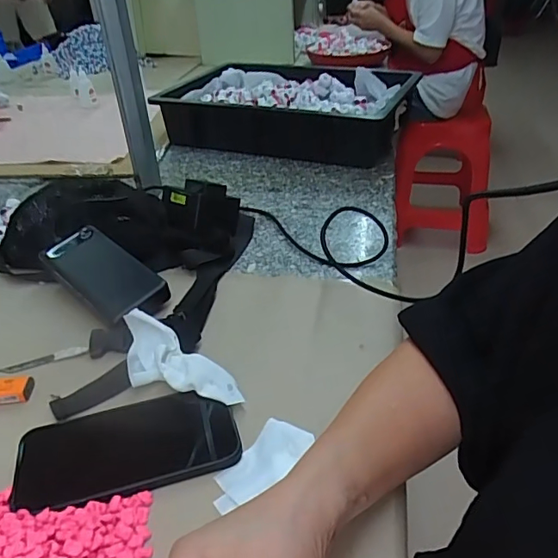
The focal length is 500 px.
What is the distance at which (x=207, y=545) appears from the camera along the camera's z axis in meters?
0.242

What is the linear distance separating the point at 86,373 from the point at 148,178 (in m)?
0.435

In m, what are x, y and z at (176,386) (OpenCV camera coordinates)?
(-0.088, 0.091, 0.423)

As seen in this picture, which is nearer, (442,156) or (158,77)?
(158,77)

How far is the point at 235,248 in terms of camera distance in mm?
625

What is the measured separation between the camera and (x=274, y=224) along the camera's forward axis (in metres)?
0.688

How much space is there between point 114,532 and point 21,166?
777 millimetres

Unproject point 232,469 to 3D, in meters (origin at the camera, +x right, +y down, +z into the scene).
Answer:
(-0.034, 0.141, 0.367)

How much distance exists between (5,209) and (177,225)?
293 mm

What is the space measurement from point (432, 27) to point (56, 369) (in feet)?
5.486

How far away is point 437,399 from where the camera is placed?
1.129 ft

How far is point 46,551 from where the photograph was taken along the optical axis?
29.8cm

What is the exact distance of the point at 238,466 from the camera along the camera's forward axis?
14.57 inches

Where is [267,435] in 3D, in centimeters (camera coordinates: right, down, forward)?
(-0.9, 12.1, 38.3)

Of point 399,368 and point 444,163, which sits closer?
point 399,368

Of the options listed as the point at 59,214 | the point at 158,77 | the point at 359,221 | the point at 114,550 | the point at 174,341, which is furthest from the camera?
the point at 158,77

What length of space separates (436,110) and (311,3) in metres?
0.774

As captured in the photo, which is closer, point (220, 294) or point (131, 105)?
point (220, 294)

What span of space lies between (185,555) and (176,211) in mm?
442

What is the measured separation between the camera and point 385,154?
920 millimetres

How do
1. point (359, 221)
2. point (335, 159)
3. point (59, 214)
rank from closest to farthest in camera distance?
1. point (59, 214)
2. point (359, 221)
3. point (335, 159)

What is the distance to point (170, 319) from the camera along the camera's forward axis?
18.87 inches

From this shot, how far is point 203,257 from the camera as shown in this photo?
0.599 m
